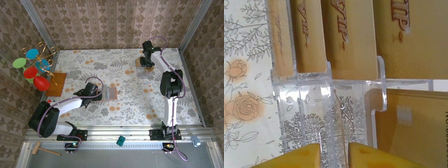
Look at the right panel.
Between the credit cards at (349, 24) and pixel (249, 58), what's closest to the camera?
The credit cards at (349, 24).

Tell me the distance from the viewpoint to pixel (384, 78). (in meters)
0.088 m.

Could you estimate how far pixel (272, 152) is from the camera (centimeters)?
18.6 cm.

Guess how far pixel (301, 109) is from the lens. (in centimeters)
18.1 cm.

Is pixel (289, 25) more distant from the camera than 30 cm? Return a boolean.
False

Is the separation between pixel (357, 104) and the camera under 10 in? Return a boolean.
True

